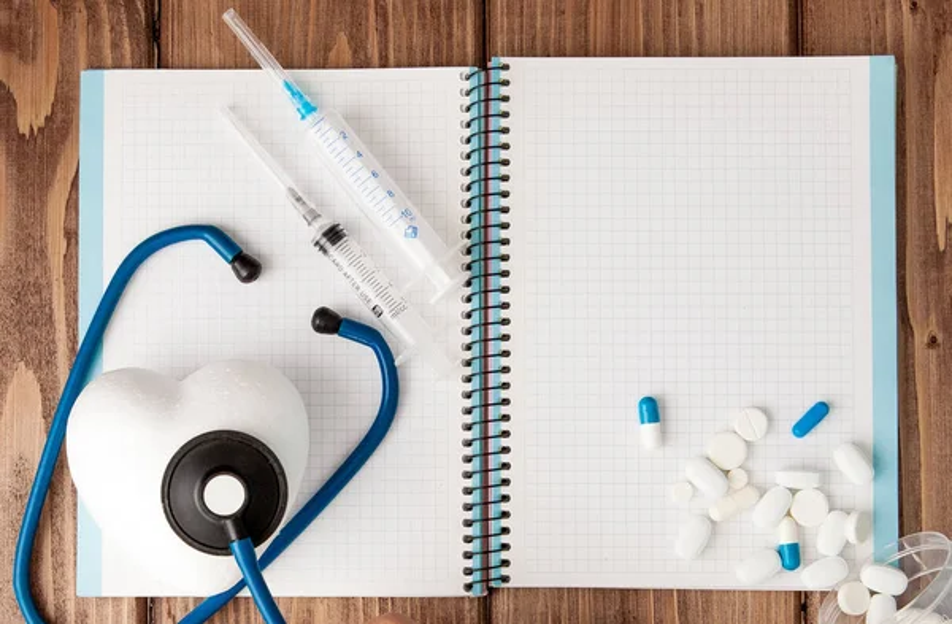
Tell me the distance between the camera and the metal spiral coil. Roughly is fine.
553 mm

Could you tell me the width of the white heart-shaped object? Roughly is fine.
87 mm

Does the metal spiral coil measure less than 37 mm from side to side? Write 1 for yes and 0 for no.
1

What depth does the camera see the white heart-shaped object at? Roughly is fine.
500 mm

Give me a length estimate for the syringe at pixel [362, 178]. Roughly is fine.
142 mm

